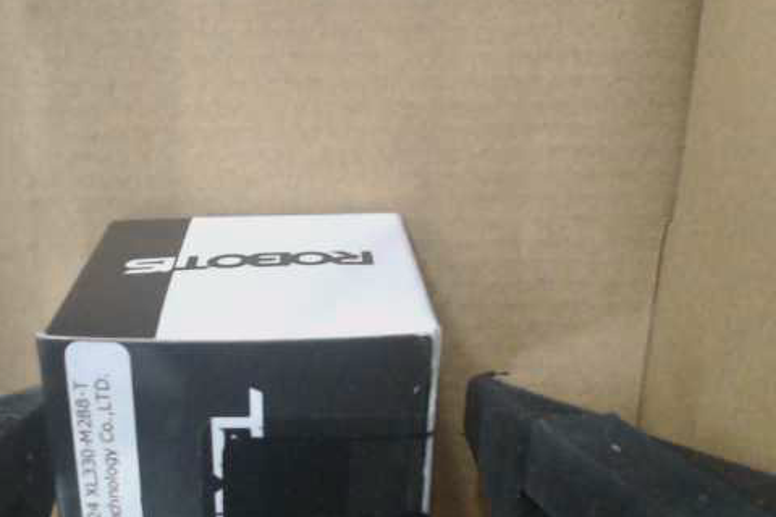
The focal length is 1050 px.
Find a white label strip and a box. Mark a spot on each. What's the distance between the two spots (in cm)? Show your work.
White label strip: pixel (99, 372), depth ~ 12.4 cm
Box: pixel (238, 364), depth ~ 12.2 cm
Difference across the image ~ 1.6 cm
Depth difference = 12.4 - 12.2 = 0.2 cm
Total distance = sqrt(difference across the image**2 + depth difference**2) = sqrt(1.6**2 + 0.2**2) = 1.6 cm
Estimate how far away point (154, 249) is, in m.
0.15
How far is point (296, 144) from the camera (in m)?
0.16
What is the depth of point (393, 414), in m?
0.12
